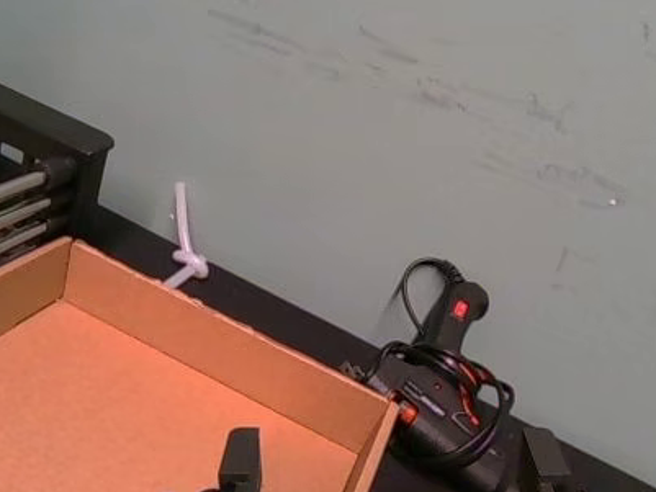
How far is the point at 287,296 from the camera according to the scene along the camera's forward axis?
0.452m

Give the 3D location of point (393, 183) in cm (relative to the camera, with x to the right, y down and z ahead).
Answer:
(4.1, -3.9, 40.0)

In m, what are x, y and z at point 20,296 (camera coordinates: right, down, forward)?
(-0.155, 0.026, 0.333)

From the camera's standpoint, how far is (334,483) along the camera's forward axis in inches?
12.43

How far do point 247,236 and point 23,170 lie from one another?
144 mm

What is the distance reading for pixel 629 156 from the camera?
34.8 centimetres

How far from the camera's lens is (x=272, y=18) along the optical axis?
15.45 inches

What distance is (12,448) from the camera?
278mm

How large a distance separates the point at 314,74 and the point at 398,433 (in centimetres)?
21.7

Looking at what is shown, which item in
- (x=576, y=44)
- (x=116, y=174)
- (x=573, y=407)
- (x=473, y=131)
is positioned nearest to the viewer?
(x=576, y=44)

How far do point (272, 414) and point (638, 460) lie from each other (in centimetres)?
24.7

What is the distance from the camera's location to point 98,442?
295 mm

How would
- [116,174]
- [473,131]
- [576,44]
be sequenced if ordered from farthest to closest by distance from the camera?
1. [116,174]
2. [473,131]
3. [576,44]

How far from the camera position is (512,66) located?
1.161ft

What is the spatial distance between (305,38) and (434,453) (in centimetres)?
25.0

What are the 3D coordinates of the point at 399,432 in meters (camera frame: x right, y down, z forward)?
(0.039, 0.099, 0.339)

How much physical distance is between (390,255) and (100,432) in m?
0.202

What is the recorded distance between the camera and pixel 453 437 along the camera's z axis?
33.1cm

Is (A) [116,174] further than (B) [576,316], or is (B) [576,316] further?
(A) [116,174]

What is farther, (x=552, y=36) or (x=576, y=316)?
(x=576, y=316)

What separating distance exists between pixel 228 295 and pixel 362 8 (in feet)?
0.648

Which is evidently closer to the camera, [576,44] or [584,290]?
[576,44]

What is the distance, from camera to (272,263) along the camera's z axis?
44.7 cm
